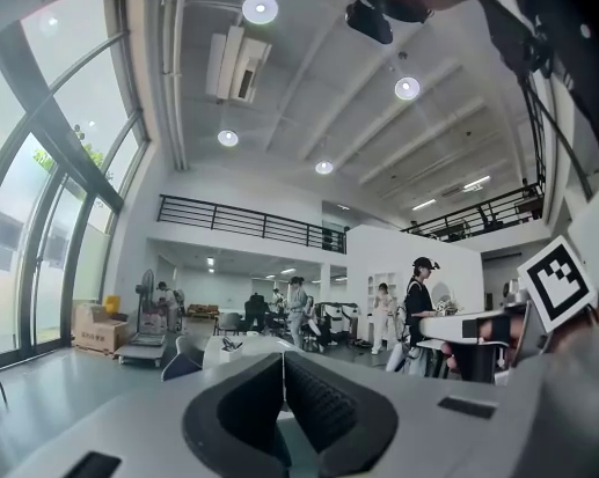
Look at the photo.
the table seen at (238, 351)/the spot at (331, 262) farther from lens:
The spot at (331, 262).
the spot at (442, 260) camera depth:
3.30 metres.
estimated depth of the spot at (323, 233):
6.27 metres.
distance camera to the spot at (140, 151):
3.02 metres.
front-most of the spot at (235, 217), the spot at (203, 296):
The spot at (235, 217).
